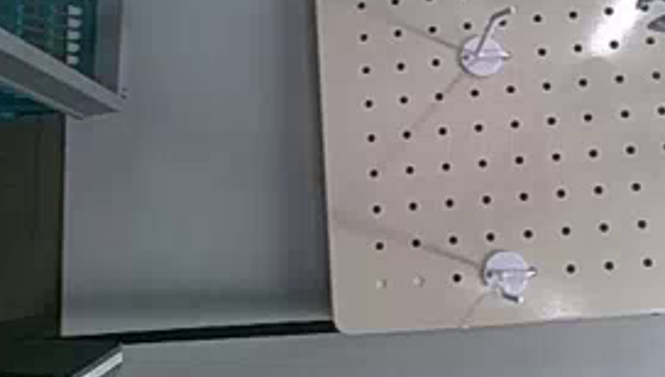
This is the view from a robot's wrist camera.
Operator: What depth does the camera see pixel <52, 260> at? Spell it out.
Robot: Five hundred five millimetres
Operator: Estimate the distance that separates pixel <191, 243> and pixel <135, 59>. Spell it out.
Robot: One hundred eighty-six millimetres
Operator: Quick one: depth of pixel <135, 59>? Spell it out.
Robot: Five hundred nineteen millimetres
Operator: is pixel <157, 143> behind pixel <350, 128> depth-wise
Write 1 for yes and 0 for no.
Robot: 1
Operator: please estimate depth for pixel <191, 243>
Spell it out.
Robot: Four hundred ninety-two millimetres
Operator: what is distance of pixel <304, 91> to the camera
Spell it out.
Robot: Four hundred eighty-one millimetres
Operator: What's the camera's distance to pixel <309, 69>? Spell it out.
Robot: Four hundred eighty-three millimetres
